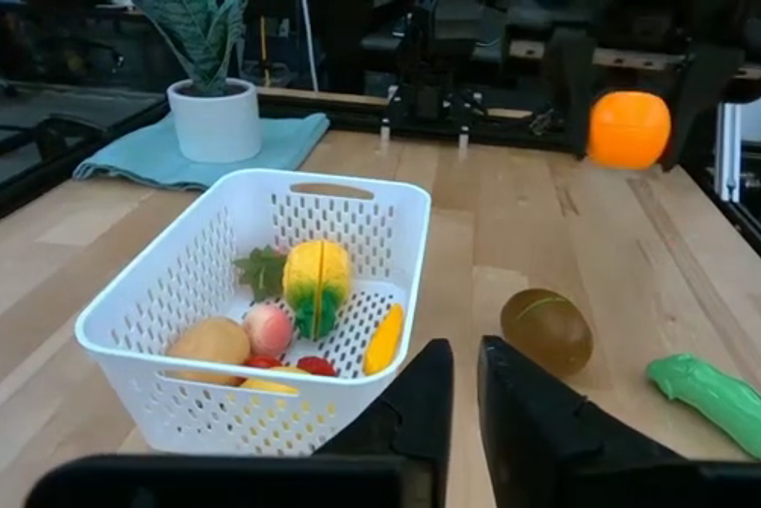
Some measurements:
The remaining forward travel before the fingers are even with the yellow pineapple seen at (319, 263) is 22.3 cm.
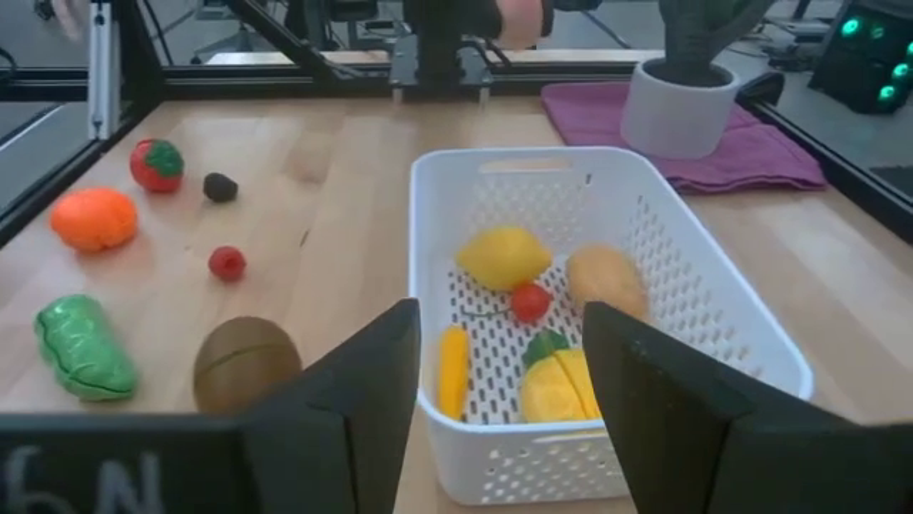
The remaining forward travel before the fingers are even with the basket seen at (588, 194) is 21.7 cm.
